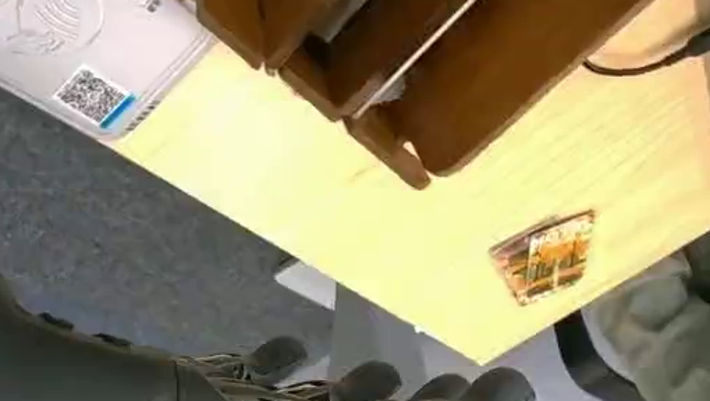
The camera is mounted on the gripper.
Verify: point [447, 329] has smaller depth from the camera than point [313, 305]. Reply YES or NO.
YES
Checking: how far is point [486, 75] from my camera right now? (Unit: mm)
roughly 180 millimeters
Estimate the true distance between point [447, 329] and point [158, 308]. (Unit: mm)
roughly 1275 millimeters
Checking: how far is point [663, 41] from point [313, 305]? (Unit: mm)
roughly 1539 millimeters
Distance of point [663, 41] from the lens? (Unit: mm)
roughly 348 millimeters
